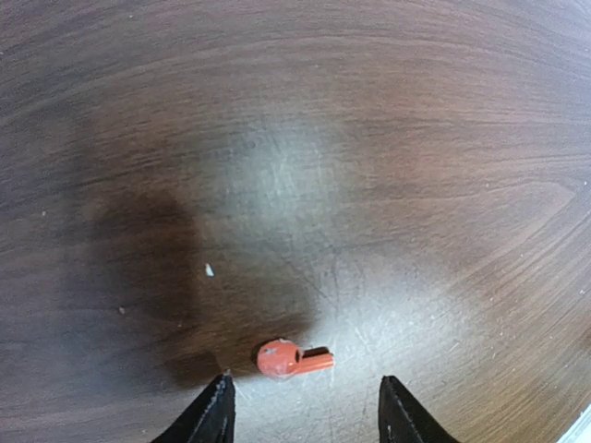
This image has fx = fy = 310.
**Question:** Which is closest to the camera between point (299, 372) and point (556, 130)?
**Answer:** point (299, 372)

**Question:** Which is closest to the camera between point (215, 305) and point (543, 424)?
**Answer:** point (215, 305)

**Question:** Could you check if point (335, 410) is closer to the camera than 30 cm? Yes or no?
**Answer:** yes

**Question:** What is the distance between point (299, 372) and point (215, 305), measured point to point? No need to be exact.
**Answer:** 4 cm

**Question:** i need the depth for point (258, 101)
No need to be exact.
**Answer:** 11 cm

**Question:** Guess how far point (355, 344) is from the lens. No need to be exact.
**Answer:** 13 cm

**Question:** So how far is point (258, 101) from point (543, 424)? No need to be exact.
**Answer:** 34 cm

**Question:** Point (335, 410) is how far from point (556, 130)? No need to be exact.
**Answer:** 24 cm

